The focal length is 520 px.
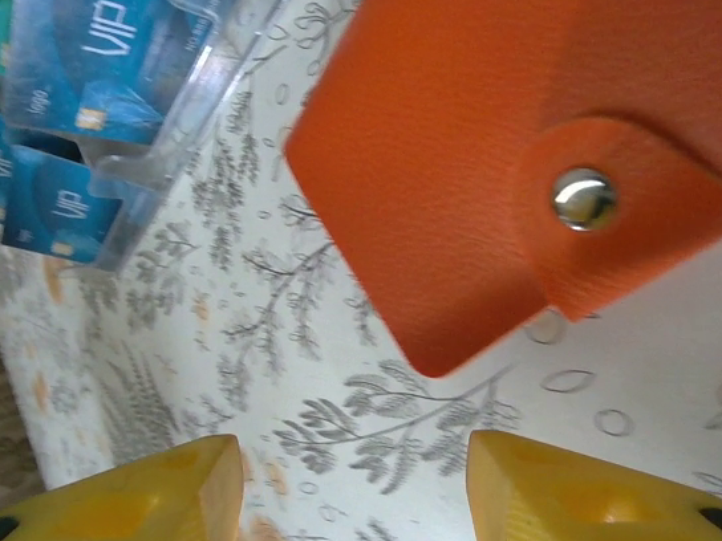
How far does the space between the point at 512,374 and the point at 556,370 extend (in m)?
0.01

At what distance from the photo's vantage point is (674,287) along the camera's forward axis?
89 millimetres

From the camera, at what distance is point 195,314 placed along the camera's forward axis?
22.4 cm

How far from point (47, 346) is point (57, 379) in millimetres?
31

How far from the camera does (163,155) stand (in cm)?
20.0

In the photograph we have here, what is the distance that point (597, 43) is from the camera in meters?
0.07

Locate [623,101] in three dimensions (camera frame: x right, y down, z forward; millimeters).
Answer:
(37, -24, 74)

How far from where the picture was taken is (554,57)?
7.8 cm

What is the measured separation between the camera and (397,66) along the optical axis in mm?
98

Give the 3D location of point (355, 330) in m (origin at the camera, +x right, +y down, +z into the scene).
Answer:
(-0.002, 0.018, 0.151)

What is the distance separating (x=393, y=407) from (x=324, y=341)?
1.20 inches

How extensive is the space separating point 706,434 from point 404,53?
0.285ft

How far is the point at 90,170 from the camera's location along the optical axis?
0.19 m

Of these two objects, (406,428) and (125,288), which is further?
(125,288)

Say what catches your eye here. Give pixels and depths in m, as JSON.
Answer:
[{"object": "card holder", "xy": [531, 129], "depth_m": 0.083}]

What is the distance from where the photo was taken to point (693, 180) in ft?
0.23

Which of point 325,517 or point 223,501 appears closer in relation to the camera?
point 223,501

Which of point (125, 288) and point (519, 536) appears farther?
point (125, 288)
